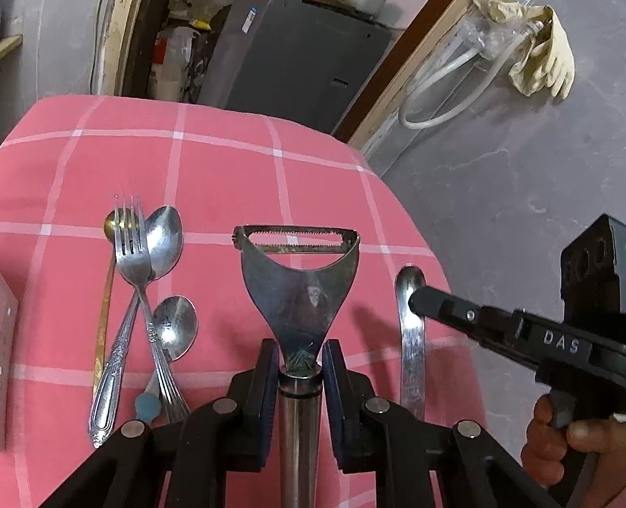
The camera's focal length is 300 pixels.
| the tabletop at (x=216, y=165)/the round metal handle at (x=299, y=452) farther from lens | the tabletop |
